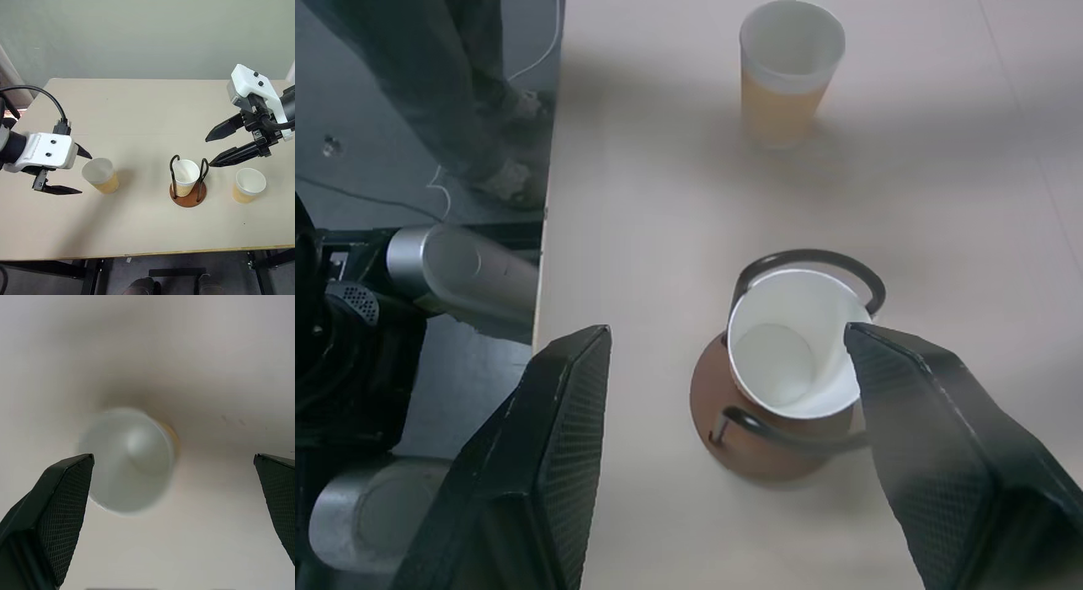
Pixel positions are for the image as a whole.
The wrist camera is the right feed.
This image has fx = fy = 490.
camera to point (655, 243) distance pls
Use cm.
36.2 centimetres from the camera.
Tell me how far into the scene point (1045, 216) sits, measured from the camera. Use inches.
About 14.3 inches from the camera.
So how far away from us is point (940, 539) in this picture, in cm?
That's 7.0 centimetres.
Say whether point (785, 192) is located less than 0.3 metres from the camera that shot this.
nope
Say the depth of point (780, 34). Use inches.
13.7 inches.
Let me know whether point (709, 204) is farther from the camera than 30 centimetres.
yep
